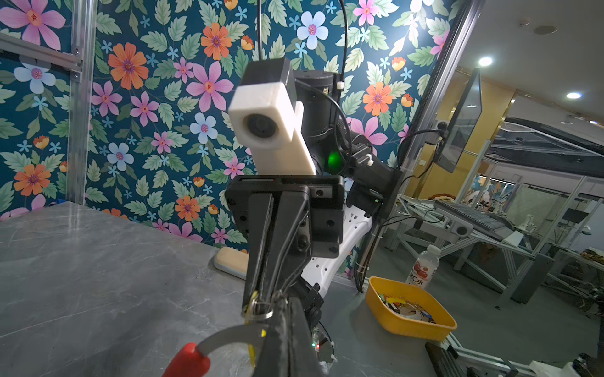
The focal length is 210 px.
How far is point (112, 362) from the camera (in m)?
0.34
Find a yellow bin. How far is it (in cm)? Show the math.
Position in the image: (435, 331)
Edges: (366, 300), (455, 320)
Apparent size = sqrt((455 - 366)^2 + (320 - 300)^2) = 91 px
True size ≈ 25.9 cm
Distance = focal length * true size / apparent size = 210 * 25.9 / 91 = 59.8 cm
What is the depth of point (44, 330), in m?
0.35
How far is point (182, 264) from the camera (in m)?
0.58
